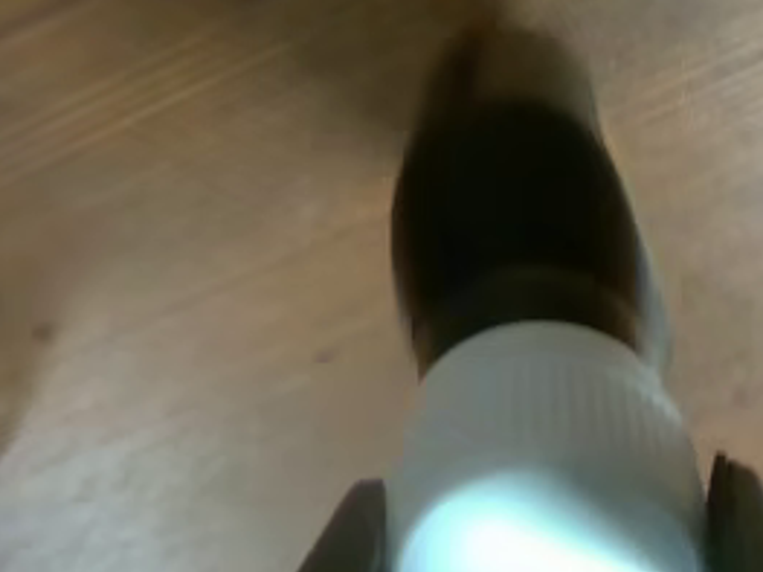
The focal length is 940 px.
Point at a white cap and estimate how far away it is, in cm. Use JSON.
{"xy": [543, 492], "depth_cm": 7.5}
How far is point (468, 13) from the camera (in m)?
0.191
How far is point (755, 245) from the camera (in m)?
0.218
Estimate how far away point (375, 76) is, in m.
0.197
